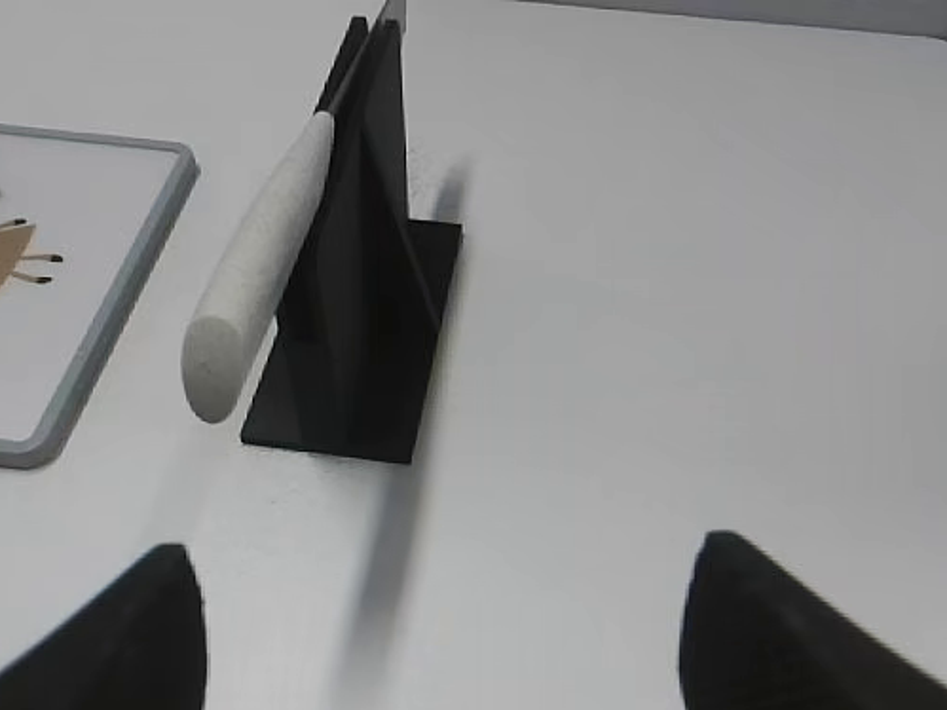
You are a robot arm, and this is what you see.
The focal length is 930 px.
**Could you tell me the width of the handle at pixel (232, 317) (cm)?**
Roughly 2.0cm.

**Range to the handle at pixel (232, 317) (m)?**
It's about 0.274m away.

